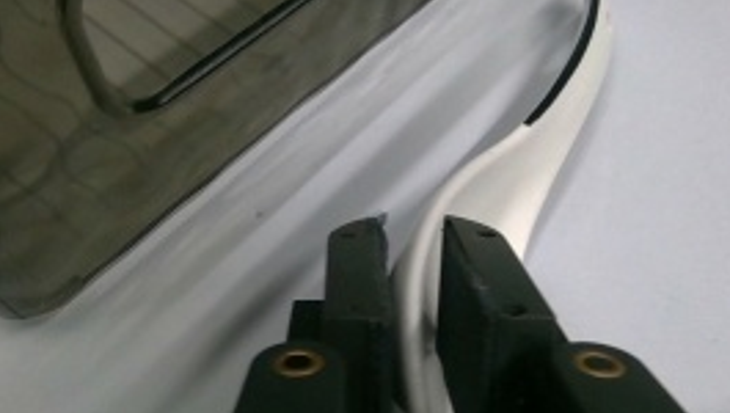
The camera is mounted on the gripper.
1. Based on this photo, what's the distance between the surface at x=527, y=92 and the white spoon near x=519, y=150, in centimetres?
About 3.5 centimetres
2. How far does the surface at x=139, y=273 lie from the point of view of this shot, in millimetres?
About 123 millimetres
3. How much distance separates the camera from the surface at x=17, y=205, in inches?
About 3.6 inches
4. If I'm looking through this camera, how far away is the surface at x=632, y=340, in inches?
About 4.7 inches
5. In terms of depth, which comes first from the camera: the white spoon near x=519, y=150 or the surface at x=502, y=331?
The surface at x=502, y=331
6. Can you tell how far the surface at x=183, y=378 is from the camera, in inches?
About 4.4 inches
